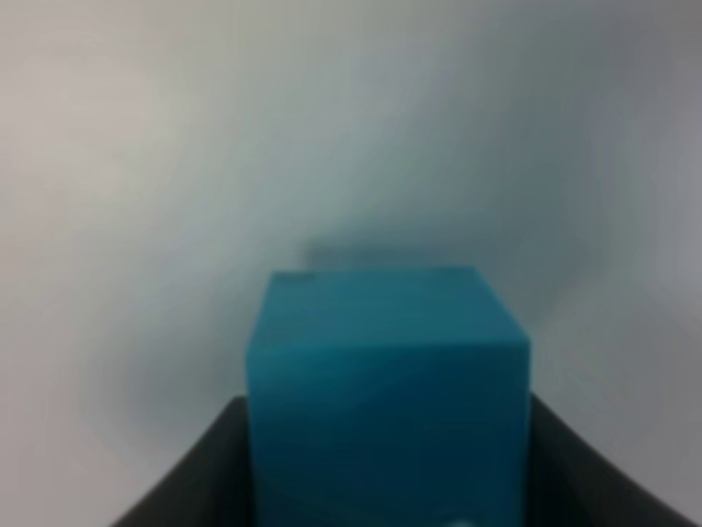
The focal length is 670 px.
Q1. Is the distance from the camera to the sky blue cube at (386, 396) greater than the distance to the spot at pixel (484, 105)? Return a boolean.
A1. False

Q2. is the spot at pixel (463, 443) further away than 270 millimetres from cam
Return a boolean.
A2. False

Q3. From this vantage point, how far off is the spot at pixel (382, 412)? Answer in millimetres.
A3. I'd say 105 millimetres.

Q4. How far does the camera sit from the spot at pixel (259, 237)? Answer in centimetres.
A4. It's 15 centimetres away.

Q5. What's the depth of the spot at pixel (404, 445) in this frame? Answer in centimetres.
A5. Roughly 11 centimetres.

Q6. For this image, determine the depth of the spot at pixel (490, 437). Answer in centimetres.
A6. It's roughly 11 centimetres from the lens.

